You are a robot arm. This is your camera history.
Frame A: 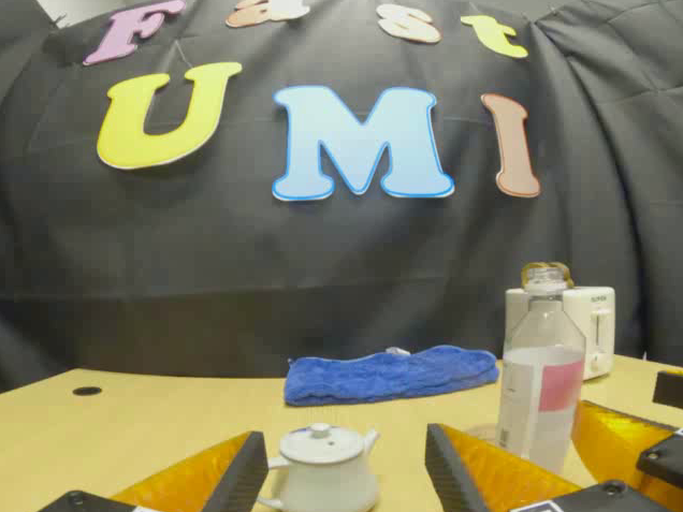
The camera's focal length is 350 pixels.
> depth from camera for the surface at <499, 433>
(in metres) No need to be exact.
0.20 metres
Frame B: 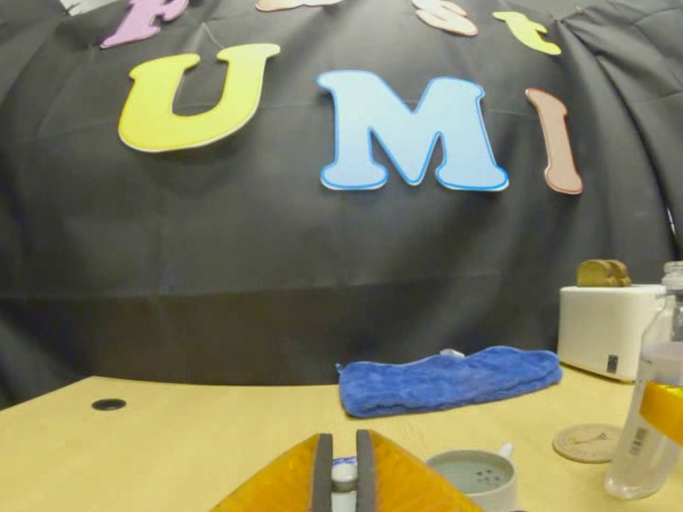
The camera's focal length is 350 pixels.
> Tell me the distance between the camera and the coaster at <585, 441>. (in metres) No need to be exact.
0.24 metres
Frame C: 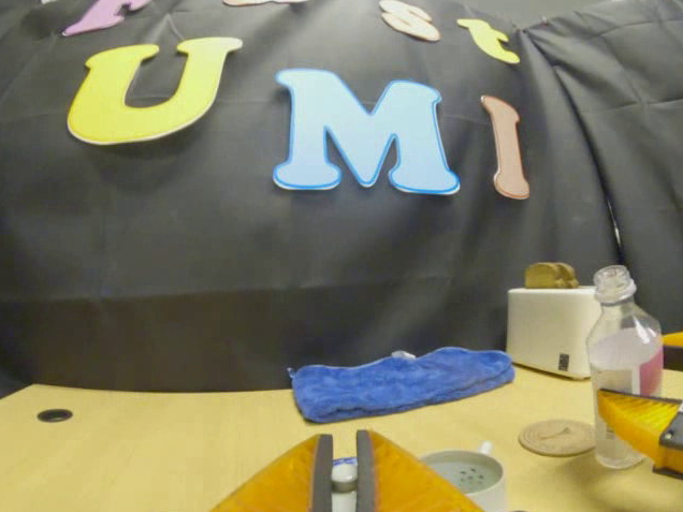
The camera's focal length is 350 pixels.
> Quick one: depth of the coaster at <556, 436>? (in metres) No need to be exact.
0.27 metres
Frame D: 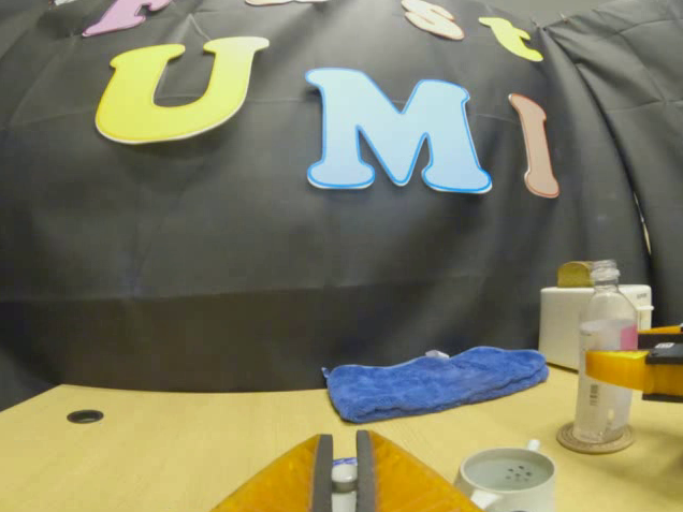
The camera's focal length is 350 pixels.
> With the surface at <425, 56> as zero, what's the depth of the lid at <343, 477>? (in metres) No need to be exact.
-0.61 metres
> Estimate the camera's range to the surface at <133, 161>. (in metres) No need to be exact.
0.51 metres
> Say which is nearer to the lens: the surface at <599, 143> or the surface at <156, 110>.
The surface at <156, 110>
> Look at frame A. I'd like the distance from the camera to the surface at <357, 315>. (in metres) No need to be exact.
0.66 metres
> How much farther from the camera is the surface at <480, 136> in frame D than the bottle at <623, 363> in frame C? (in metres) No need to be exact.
0.52 metres
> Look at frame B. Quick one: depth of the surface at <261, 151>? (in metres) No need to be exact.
0.60 metres
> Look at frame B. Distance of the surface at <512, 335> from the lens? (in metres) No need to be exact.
0.62 metres
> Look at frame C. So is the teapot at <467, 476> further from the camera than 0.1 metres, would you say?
Yes
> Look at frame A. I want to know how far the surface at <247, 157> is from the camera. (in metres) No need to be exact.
0.67 metres
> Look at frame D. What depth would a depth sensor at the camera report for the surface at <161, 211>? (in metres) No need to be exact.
0.52 metres
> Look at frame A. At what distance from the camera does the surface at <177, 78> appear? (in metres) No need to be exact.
0.67 metres
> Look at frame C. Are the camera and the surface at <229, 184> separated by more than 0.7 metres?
No
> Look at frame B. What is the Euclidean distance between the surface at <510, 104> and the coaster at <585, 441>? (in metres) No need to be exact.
0.78 metres
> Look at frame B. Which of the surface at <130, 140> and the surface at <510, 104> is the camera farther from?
The surface at <510, 104>
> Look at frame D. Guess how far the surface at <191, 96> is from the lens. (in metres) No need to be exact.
0.54 metres
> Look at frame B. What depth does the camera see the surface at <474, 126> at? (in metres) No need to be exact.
0.65 metres
